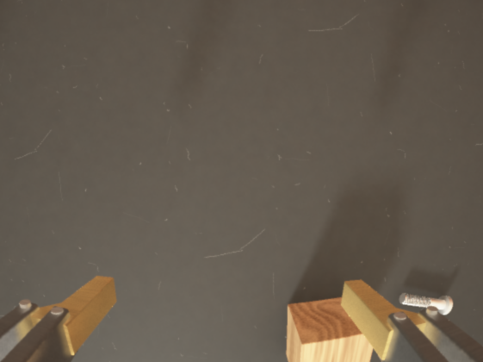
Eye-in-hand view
Identify whether the block at (325, 347) is left or right of the gripper in the image. Reply in plain English.
Right, I think.
The bolt at (440, 303) sideways from the fingers: how far? Give it in cm. Reply in plain English.
From here, 16.1 cm right.
Needed: the hand-frame displacement taking the fingertips to point (294, 18). Give it in cm. Reply in plain English.
It's 4.0 cm right, 14.9 cm up and 4.7 cm forward.
Lateral offset, tool tip to point (404, 251)? Give it in cm. Reply in plain English.
About 12.2 cm right.
lateral delta fingertips to point (451, 315)
Give it in cm. Reply in plain English.
Roughly 19.3 cm right.
Where is the bolt at (440, 303) vertically relative to where my hand is pointing, in the wrist camera image? Give it in cm. Reply in plain English.
Just 4.4 cm down.
